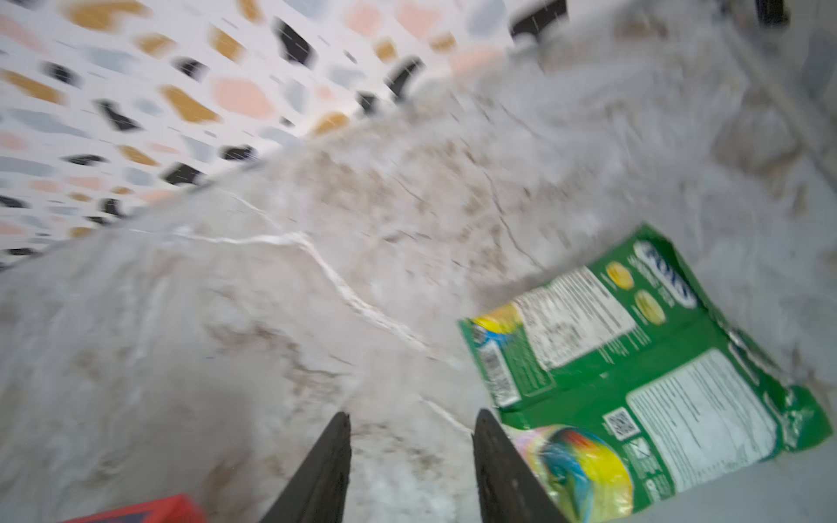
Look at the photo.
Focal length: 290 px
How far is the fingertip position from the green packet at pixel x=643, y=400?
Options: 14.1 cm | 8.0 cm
14.1 cm

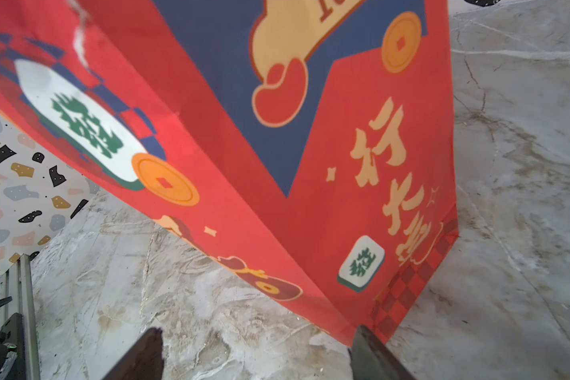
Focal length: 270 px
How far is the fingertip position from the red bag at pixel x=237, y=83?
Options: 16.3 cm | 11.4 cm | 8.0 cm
8.0 cm

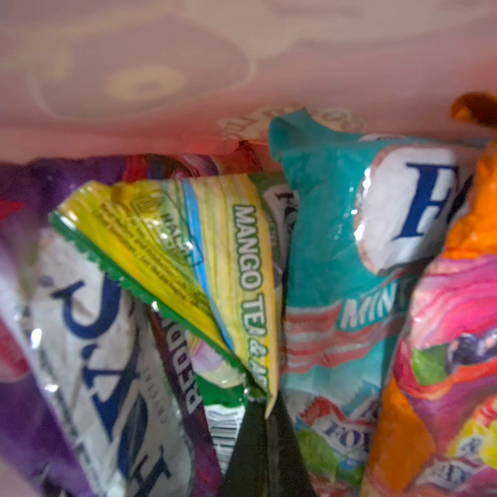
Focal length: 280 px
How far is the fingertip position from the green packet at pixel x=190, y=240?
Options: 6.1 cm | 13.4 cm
6.1 cm

